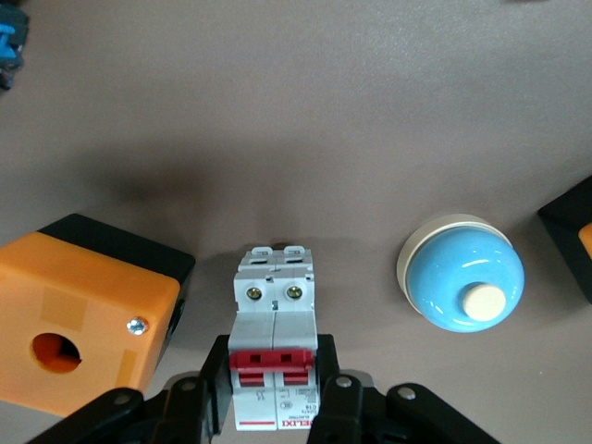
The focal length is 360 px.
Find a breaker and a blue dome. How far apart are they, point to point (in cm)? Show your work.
Breaker: at (275, 338), depth ~ 14.6 cm
Blue dome: at (461, 275), depth ~ 17.3 cm
Difference in the image plane ~ 9.1 cm
Depth difference = 17.3 - 14.6 = 2.7 cm
Distance = sqrt(difference in the image plane**2 + depth difference**2) = sqrt(9.1**2 + 2.7**2) = 9.5 cm
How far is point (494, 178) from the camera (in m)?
0.195
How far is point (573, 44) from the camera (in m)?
0.173
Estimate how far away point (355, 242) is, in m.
0.208
